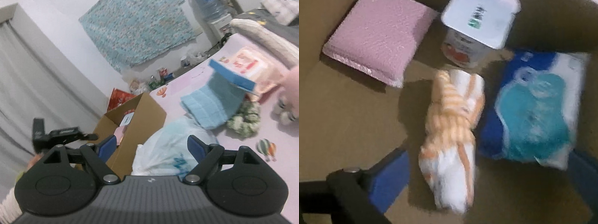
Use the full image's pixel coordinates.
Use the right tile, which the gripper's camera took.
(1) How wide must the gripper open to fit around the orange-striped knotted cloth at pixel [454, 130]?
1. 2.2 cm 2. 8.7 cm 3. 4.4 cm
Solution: 3.
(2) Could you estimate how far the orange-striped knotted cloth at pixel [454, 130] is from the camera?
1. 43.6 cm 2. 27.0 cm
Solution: 2.
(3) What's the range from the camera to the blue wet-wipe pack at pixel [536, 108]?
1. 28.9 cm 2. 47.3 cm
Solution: 1.
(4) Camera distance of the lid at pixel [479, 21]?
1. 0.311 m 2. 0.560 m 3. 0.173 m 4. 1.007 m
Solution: 1.
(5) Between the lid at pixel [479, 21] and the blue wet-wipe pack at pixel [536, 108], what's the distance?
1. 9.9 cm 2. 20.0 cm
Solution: 1.
